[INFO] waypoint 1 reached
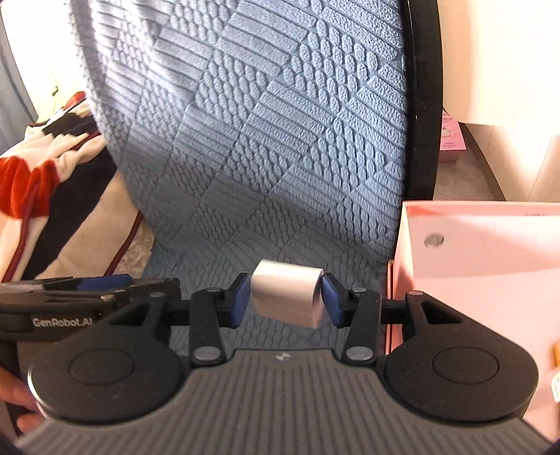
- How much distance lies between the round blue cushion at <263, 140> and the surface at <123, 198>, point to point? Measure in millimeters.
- 229 millimetres.
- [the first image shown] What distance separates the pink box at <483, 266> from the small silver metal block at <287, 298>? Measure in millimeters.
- 275 millimetres.
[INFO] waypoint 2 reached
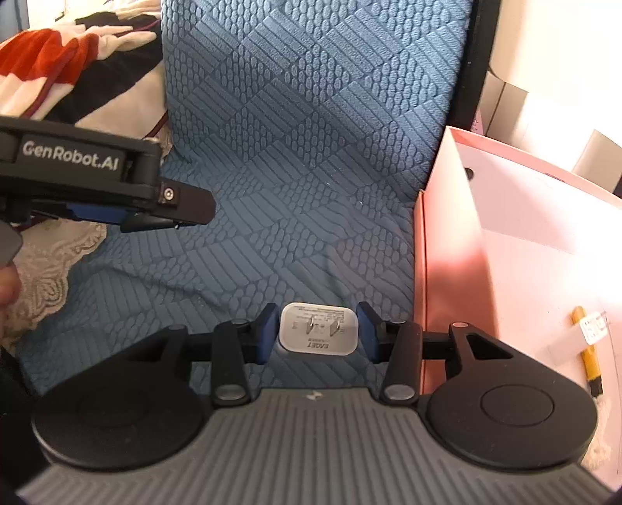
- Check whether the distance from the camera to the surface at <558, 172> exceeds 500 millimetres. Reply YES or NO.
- NO.
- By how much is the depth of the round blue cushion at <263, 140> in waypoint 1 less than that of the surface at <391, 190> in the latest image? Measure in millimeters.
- 78 millimetres.
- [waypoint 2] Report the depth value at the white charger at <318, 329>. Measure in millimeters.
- 119 millimetres.
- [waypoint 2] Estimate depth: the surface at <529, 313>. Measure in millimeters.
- 235 millimetres.
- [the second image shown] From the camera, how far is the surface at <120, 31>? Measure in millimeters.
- 250 millimetres.
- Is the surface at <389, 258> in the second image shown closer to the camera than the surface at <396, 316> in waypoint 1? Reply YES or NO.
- NO.
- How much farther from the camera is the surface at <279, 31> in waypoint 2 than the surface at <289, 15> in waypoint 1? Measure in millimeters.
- 77 millimetres.
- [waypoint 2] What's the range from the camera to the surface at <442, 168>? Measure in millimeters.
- 240 millimetres.
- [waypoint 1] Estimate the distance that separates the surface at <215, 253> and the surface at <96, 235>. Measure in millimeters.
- 176 millimetres.
